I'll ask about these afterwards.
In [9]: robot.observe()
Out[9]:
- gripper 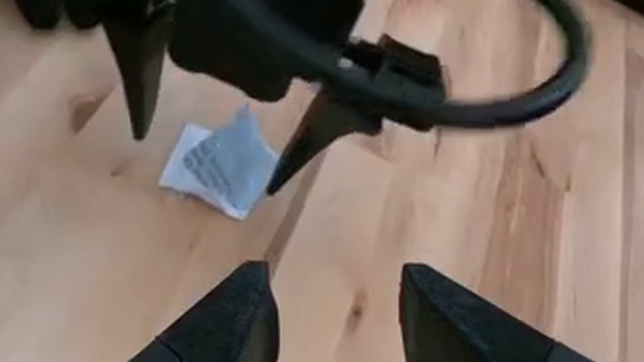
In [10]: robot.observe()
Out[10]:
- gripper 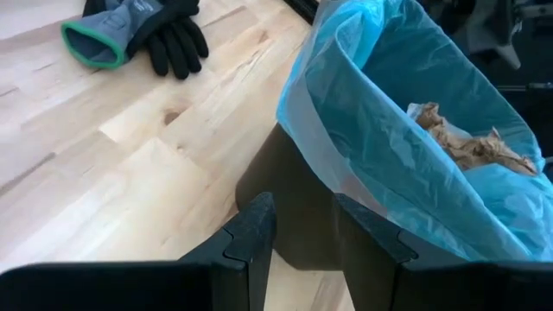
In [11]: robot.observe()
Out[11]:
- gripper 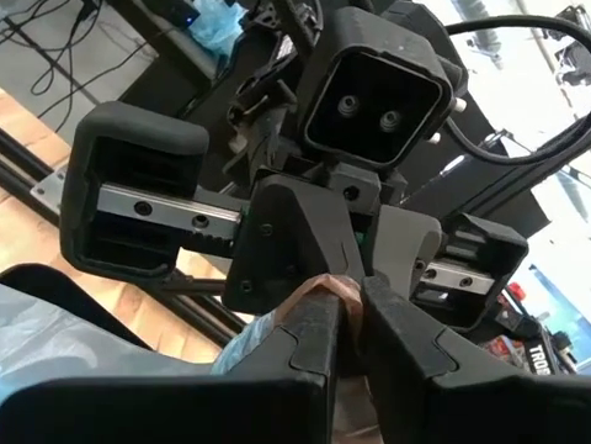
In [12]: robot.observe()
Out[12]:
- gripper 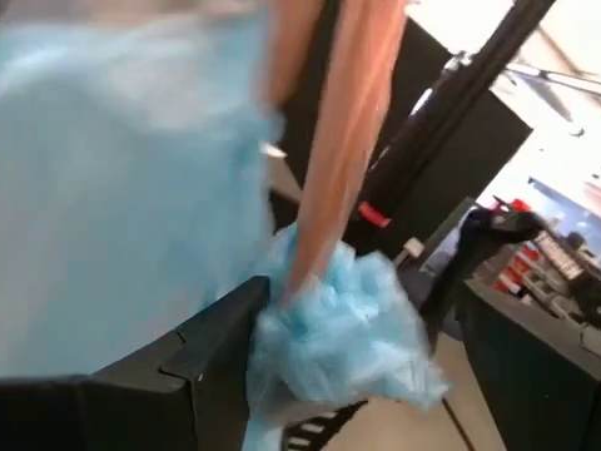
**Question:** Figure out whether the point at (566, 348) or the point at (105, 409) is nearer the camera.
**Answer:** The point at (105, 409).

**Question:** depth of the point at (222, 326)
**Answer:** 77 millimetres from the camera.

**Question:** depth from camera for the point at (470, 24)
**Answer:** About 3029 millimetres.

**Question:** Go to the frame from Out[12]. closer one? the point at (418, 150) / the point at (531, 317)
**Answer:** That's the point at (531, 317).

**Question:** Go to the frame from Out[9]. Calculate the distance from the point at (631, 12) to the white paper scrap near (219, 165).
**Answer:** The distance is about 523 millimetres.

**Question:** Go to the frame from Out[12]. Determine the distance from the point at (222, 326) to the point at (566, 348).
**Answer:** Around 60 millimetres.

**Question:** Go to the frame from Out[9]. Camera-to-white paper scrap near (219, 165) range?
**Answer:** I'd say 354 millimetres.

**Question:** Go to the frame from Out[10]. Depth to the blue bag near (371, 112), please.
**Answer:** Approximately 150 millimetres.

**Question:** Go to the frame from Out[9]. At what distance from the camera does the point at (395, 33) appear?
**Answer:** I'd estimate 494 millimetres.

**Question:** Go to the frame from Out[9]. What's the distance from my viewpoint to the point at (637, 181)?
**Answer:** Depth: 513 millimetres.

